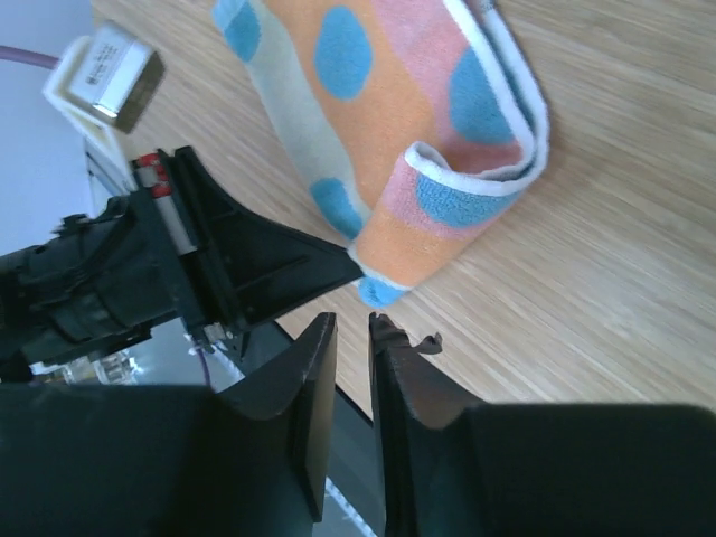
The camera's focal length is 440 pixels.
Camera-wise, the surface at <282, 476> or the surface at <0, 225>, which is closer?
The surface at <282, 476>
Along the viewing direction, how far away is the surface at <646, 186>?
Roughly 16.8 cm
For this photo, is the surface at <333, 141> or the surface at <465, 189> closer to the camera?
The surface at <465, 189>
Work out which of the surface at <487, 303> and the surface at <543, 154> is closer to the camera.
The surface at <543, 154>
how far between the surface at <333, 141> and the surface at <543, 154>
Roughly 13.5 cm
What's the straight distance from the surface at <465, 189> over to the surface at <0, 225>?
Roughly 68.4 cm
